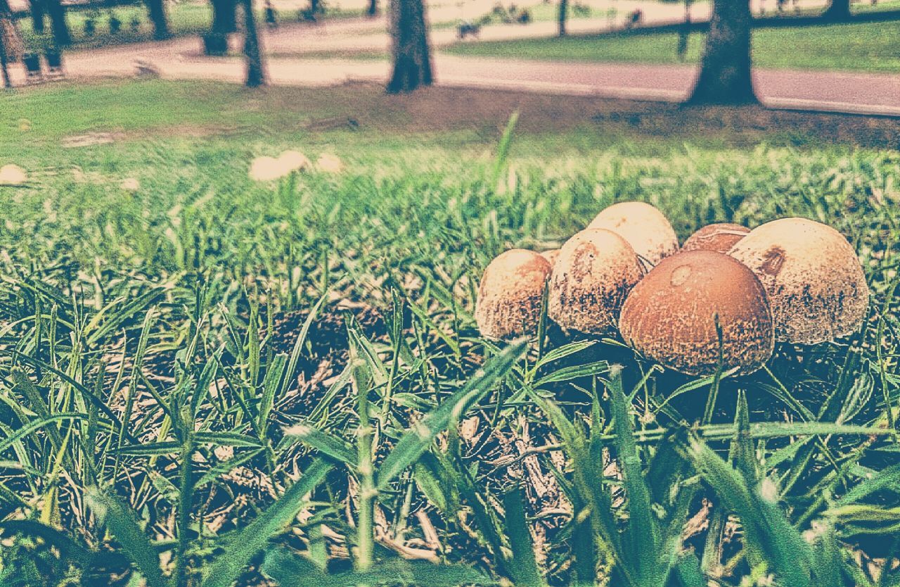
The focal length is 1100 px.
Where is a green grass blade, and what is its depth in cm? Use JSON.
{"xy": [446, 414], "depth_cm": 26.4}
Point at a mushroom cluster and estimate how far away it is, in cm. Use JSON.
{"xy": [683, 288], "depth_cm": 29.8}
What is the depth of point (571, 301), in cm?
32.0
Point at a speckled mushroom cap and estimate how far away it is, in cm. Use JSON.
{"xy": [693, 315], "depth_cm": 29.5}
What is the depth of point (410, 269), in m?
0.426
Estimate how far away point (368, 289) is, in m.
0.408
